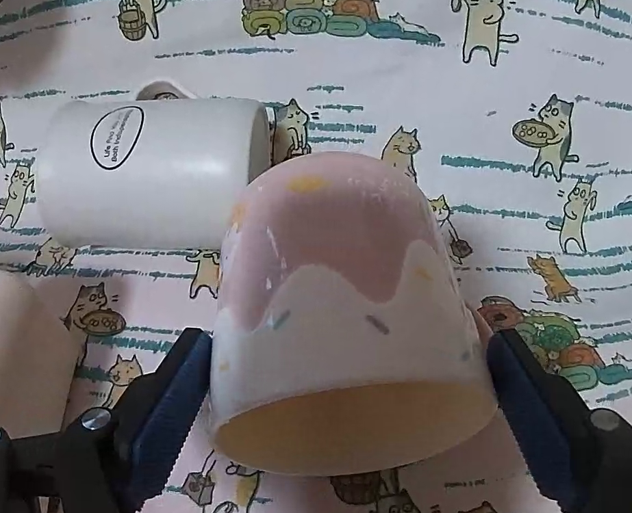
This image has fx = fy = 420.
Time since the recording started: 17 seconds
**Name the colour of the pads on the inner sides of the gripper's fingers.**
The pads are dark blue.

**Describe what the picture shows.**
A gripper's two fingers are around an upside-down pink and white cup, with a white mug lying on its side behind it, on a cloth printed with cartoon cats.

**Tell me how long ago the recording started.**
17 seconds

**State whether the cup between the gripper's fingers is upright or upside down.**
Upside down

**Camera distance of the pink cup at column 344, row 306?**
approx. 96 millimetres

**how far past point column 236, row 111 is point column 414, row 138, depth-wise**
approx. 56 millimetres

